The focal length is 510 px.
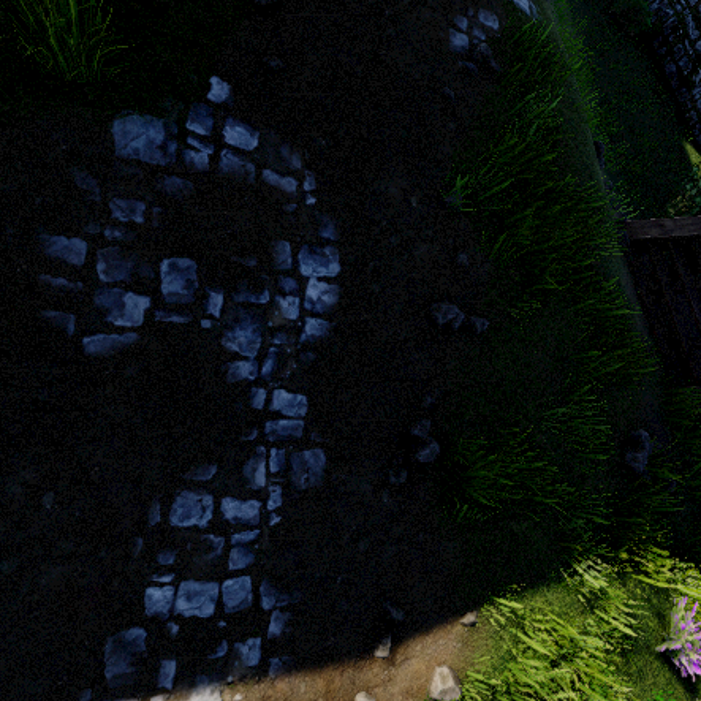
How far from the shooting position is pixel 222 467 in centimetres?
431

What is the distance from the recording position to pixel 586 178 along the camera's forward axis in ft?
21.9

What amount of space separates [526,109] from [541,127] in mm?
282

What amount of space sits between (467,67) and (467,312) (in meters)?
2.95

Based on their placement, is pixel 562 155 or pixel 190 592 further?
pixel 562 155

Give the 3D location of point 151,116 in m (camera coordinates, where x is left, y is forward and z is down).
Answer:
(1.66, 4.25, -1.97)

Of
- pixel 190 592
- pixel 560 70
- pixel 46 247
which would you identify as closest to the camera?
pixel 46 247

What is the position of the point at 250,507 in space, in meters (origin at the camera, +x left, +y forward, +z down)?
(0.85, 4.39, 1.33)

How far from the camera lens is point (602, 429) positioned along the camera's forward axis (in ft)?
18.5

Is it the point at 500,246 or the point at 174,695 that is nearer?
the point at 174,695

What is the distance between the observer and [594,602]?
541 cm

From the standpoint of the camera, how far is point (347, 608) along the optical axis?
4685mm

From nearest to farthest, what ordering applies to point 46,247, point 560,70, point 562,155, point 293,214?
point 46,247 < point 293,214 < point 562,155 < point 560,70

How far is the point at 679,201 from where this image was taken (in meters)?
10.8

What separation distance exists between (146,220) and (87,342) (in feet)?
3.56

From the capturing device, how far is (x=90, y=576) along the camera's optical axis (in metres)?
3.88

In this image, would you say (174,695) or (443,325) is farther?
(443,325)

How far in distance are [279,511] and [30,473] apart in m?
1.91

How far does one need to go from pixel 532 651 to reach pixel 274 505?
2930mm

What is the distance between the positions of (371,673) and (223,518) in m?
2.03

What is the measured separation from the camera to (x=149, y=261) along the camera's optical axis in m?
4.19

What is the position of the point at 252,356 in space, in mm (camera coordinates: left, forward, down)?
(854, 4467, 48)

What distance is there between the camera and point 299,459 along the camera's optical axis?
458 centimetres
